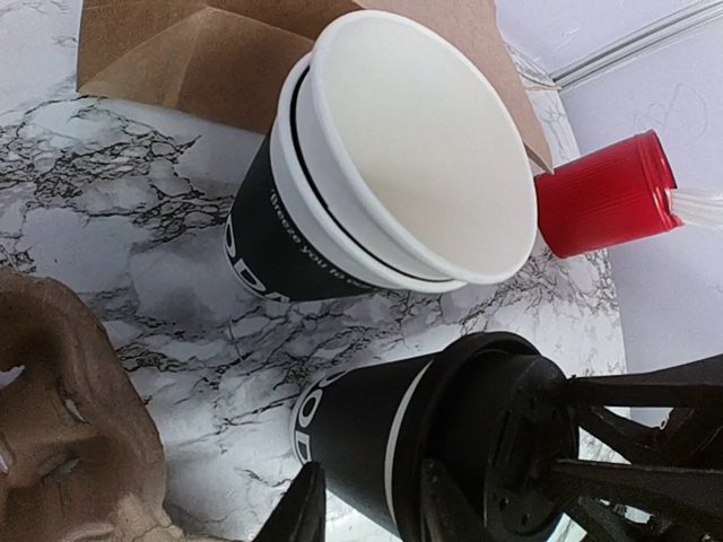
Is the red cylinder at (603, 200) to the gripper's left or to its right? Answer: right
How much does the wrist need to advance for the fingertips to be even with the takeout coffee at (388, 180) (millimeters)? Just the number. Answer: 108
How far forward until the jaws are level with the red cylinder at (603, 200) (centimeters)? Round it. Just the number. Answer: 27
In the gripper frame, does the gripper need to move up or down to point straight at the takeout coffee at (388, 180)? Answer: up
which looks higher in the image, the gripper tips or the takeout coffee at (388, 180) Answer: The takeout coffee at (388, 180)
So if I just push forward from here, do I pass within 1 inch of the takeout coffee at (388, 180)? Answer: Nope
